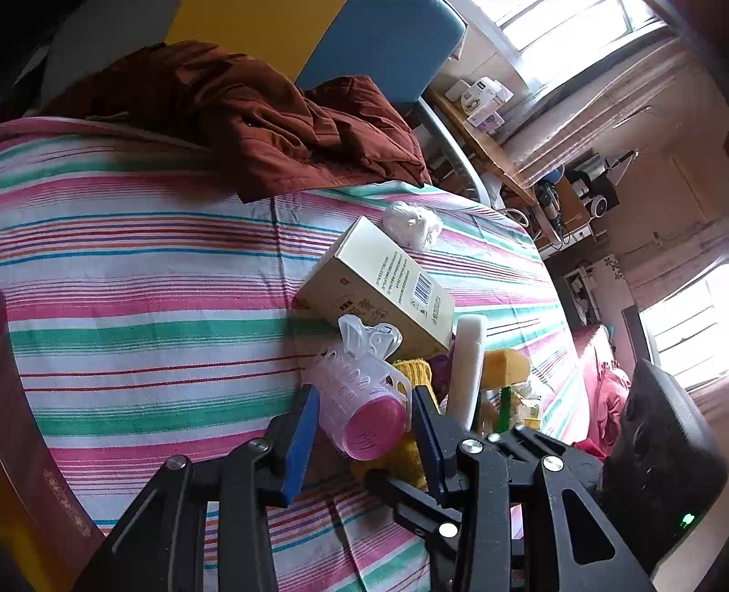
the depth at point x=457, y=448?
77 mm
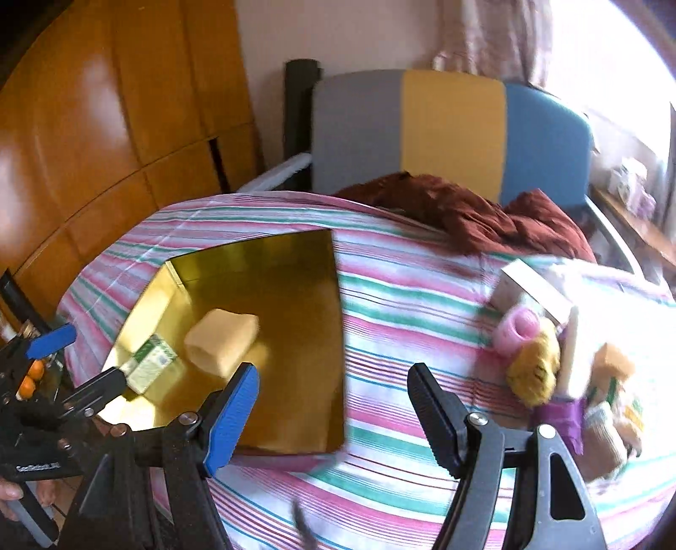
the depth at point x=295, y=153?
1065 mm
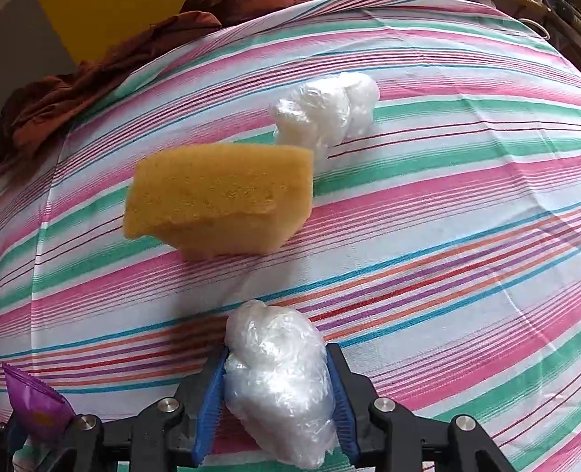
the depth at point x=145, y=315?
134 mm
